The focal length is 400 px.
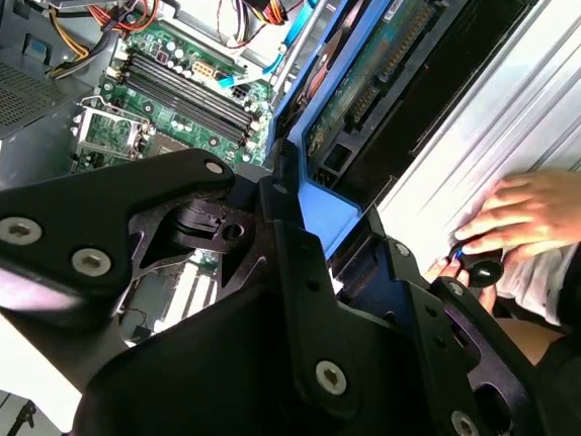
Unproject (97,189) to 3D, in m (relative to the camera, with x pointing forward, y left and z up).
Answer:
(0.081, 0.039, 0.006)

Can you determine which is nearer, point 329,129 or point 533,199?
point 329,129

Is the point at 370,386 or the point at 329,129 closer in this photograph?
the point at 370,386

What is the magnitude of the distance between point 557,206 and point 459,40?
1.291 feet

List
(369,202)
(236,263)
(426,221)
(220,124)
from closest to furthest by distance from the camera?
(236,263), (369,202), (220,124), (426,221)

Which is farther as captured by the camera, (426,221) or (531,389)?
(426,221)

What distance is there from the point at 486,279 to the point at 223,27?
1.320 feet

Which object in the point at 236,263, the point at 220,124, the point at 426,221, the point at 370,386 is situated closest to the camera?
the point at 370,386

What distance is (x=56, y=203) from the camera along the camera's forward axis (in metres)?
0.073

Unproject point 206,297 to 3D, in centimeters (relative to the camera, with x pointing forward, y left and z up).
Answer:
(48.1, 10.0, -9.6)

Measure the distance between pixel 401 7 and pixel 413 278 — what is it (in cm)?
8.2

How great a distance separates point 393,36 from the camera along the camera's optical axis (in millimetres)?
122

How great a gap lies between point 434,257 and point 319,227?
16.97 inches

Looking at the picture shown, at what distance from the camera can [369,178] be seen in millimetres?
136

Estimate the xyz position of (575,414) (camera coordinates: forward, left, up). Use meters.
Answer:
(0.091, -0.065, -0.045)

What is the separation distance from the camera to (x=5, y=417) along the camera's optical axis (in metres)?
1.487

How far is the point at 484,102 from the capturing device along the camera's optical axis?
0.418 metres

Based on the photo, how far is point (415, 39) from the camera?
0.117 meters

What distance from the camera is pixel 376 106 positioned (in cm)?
12.8

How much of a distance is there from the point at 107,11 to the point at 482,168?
41.4 centimetres

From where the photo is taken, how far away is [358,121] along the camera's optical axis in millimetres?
132

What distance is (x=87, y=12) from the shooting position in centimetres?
37.0

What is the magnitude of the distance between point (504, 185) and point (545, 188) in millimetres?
40
